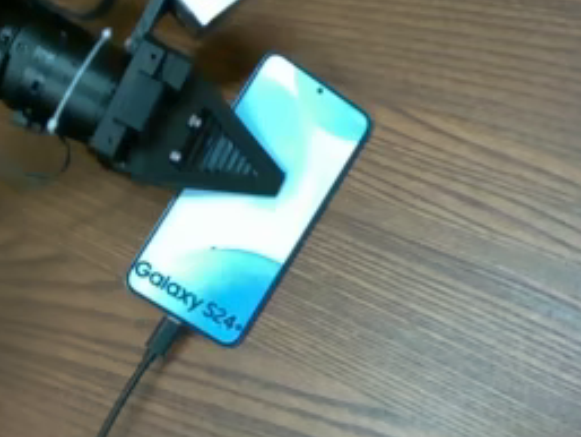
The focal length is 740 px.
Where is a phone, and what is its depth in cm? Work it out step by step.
Location: (213, 261)
Opposite edges: (177, 318), (322, 84)
Size in pixels = √((322 − 177)² + (318 − 84)²) = 275 px
Physical size ≈ 16.1 cm
Depth = focal length × physical size ÷ size in pixels = 740 × 16.1 ÷ 275 = 43.3 cm
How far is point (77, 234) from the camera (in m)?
0.472
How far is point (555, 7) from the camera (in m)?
0.426
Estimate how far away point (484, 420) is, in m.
0.377
